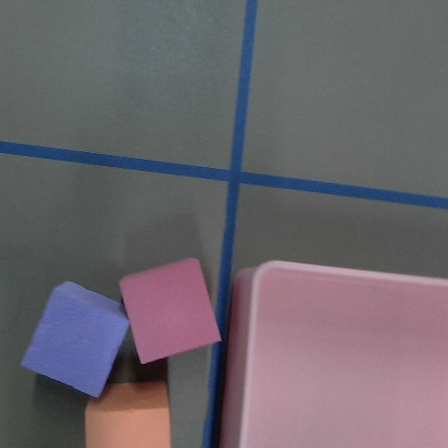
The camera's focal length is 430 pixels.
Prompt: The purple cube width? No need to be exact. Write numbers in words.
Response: Six centimetres.

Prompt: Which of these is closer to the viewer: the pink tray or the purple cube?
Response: The purple cube.

